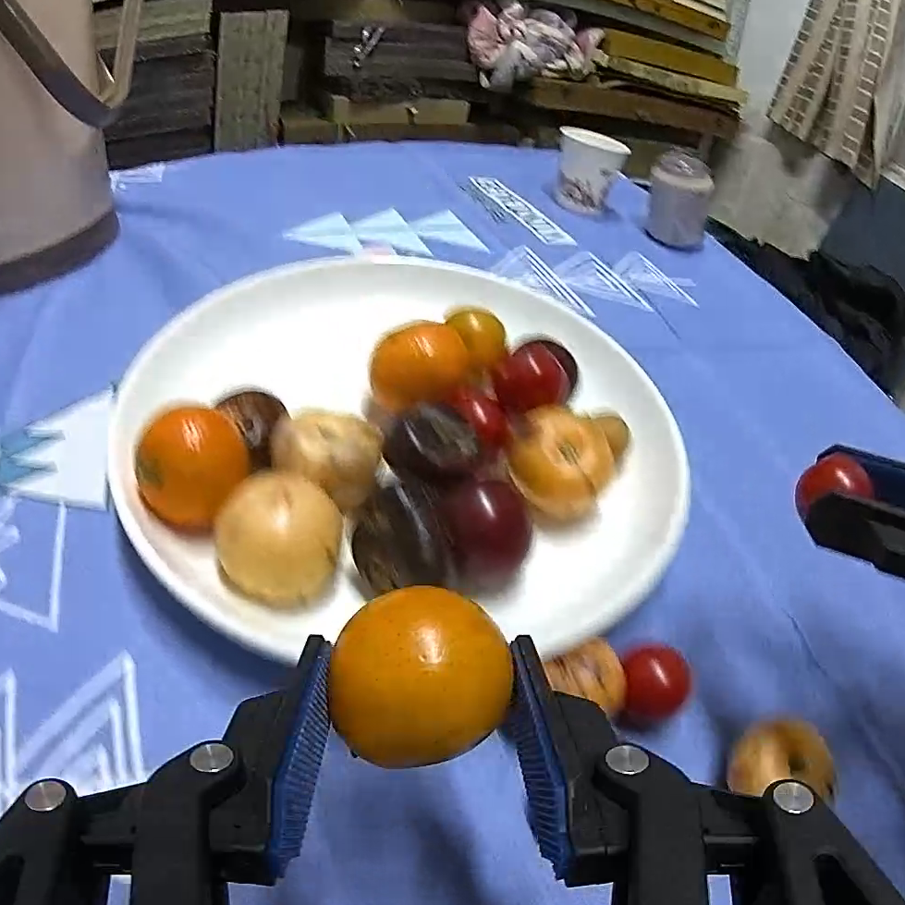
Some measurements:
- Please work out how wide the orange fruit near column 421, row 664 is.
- The orange fruit near column 421, row 664: about 0.036 m.
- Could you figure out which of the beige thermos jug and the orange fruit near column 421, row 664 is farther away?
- The beige thermos jug is deeper.
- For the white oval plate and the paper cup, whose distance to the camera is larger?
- The paper cup is deeper.
